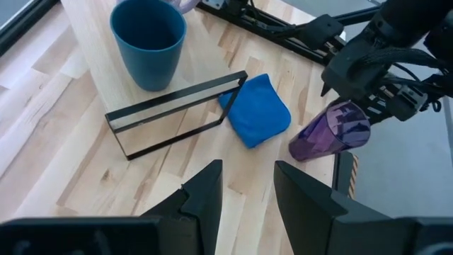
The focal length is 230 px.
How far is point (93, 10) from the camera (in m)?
0.357
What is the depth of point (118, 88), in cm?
32.0
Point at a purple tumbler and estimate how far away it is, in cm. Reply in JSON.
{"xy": [332, 132], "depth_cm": 39.0}
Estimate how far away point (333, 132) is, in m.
0.419
